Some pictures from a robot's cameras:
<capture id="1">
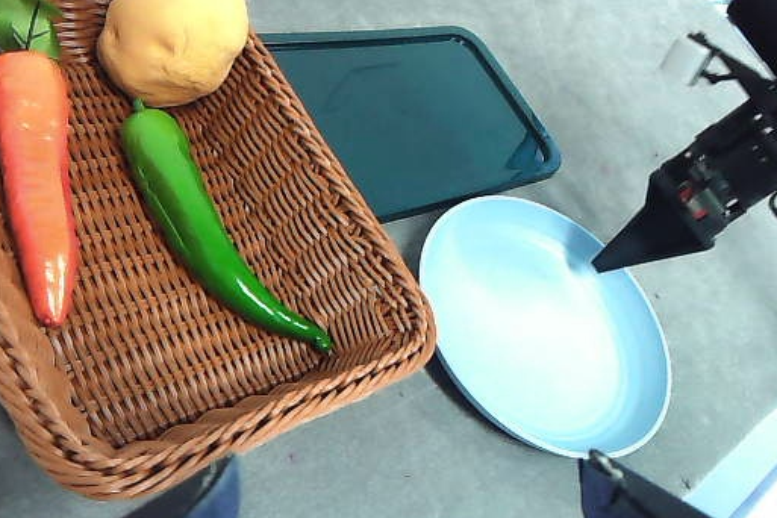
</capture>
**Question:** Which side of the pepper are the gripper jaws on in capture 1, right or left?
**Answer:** right

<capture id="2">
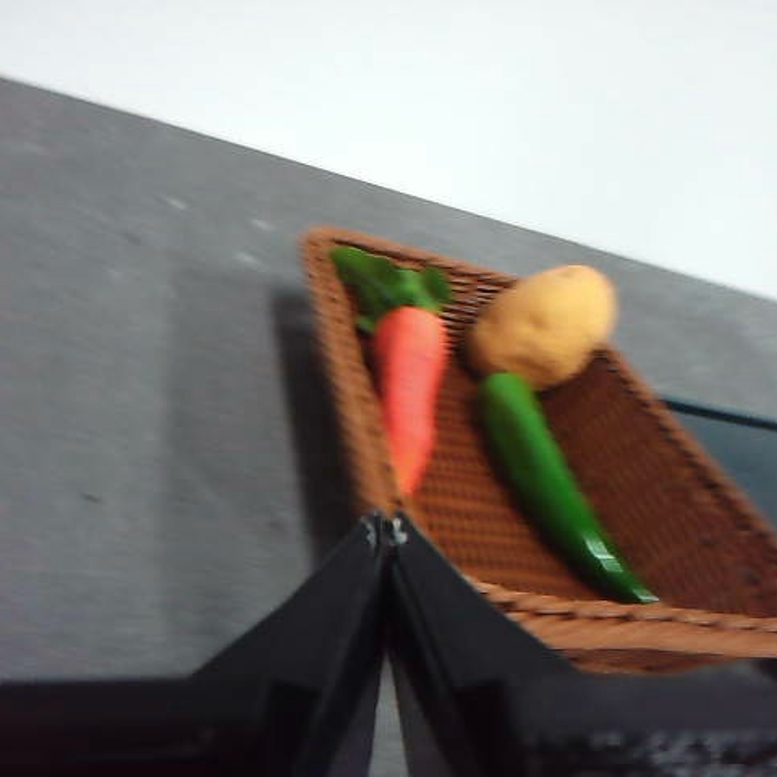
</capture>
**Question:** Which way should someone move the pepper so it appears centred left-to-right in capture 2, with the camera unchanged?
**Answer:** left

